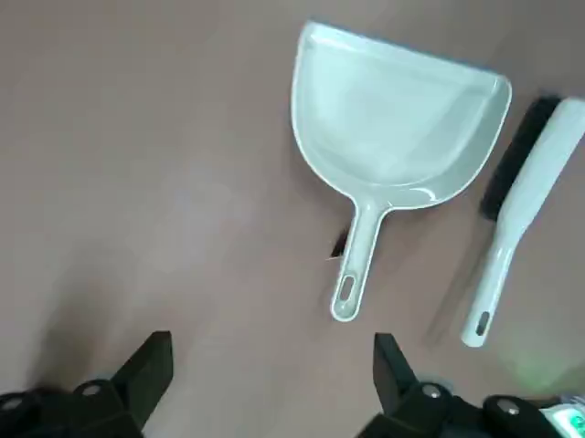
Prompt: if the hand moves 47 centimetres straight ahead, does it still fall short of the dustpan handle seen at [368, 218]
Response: no

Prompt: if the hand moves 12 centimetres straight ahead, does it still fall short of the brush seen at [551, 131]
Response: yes

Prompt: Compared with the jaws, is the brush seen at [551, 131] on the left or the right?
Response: right

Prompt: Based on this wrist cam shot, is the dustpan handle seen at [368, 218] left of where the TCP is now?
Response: no

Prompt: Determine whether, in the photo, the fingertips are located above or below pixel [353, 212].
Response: below

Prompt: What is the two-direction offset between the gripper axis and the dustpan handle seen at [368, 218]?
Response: 8.5 centimetres to the right; 2.7 centimetres up

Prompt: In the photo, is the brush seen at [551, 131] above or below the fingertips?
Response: above

